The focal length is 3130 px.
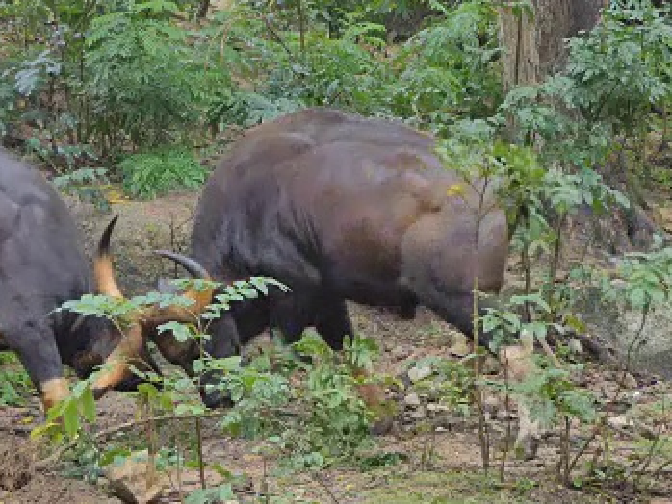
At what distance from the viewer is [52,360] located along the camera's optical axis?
15.2 metres

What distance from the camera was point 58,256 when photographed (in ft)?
50.5

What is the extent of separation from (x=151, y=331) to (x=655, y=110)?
12.2 metres

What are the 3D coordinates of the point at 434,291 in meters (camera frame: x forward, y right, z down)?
(14.95, 0.47, 0.19)

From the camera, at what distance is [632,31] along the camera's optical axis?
1903 cm

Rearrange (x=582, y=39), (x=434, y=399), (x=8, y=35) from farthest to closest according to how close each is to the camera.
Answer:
(x=8, y=35) → (x=582, y=39) → (x=434, y=399)

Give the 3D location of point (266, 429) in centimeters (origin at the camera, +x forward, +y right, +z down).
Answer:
(1026, -23, 58)

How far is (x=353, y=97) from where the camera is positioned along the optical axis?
68.3 ft

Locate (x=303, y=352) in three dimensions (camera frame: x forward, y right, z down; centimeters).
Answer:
(1296, -14, 42)

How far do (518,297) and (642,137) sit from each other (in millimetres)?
11780

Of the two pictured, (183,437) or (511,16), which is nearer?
(183,437)

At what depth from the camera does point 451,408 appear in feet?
53.2

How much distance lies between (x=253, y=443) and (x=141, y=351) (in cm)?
84

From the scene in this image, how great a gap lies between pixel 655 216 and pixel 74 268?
28.4 ft

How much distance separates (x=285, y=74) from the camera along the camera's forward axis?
21.2 m

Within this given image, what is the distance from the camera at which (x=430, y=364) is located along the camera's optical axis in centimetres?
1297

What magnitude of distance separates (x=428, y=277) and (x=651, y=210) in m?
8.73

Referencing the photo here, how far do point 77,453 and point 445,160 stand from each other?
210 cm

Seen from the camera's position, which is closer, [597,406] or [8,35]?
[597,406]

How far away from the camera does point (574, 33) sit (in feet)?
68.4

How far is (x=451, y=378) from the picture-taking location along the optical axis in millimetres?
13691

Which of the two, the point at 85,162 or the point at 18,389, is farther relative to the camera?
the point at 85,162

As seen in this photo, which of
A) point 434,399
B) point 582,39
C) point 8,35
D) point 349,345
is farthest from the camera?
point 8,35
